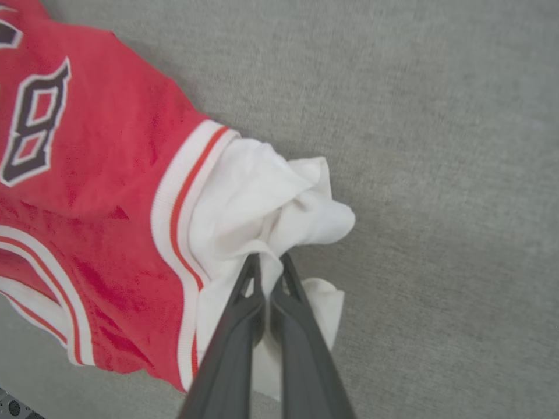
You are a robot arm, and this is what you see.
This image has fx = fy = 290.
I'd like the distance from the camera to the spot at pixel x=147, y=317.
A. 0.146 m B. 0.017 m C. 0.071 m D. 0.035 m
A

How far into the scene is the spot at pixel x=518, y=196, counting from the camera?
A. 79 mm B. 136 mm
B

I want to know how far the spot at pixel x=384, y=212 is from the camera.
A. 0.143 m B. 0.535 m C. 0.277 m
A

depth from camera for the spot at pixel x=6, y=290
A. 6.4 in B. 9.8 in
A

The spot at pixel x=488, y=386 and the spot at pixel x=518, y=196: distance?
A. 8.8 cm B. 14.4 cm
A

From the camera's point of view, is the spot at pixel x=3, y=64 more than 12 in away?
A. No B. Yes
A

